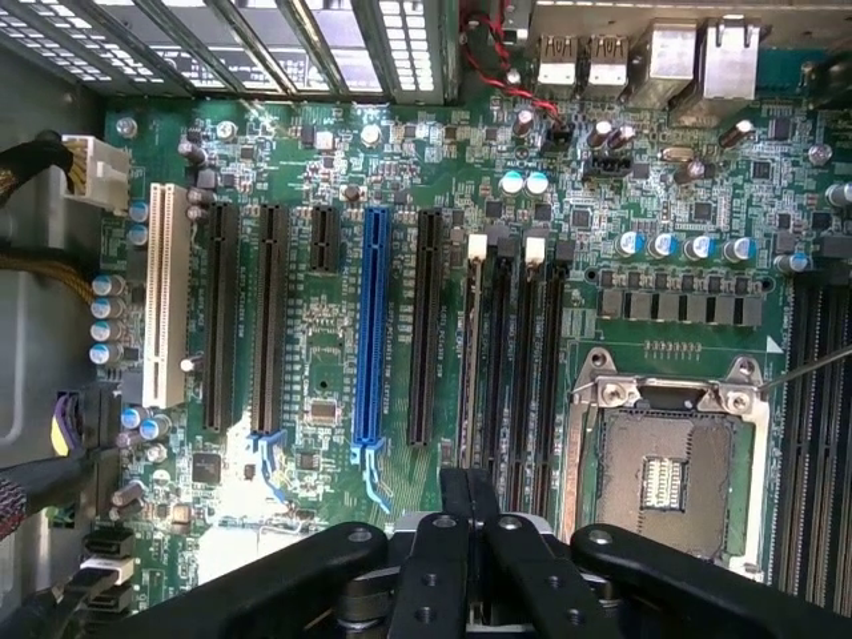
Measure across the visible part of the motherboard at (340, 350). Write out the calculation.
True span ≈ 26.8 cm
Endpoints: (99, 353), (788, 346)
Apparent span = √((788 − 99)² + (353 − 346)²) = 689 px
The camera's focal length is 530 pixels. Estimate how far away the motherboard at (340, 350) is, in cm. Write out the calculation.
Depth = focal length × true span ÷ apparent span = 530 × 26.8 ÷ 689 = 20.6 cm
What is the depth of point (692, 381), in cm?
19.9
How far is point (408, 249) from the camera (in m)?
0.206
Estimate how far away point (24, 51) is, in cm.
17.5
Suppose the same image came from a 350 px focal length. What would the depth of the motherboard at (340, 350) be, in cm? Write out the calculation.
Depth = focal length × true span ÷ apparent span = 350 × 26.8 ÷ 689 = 13.6 cm
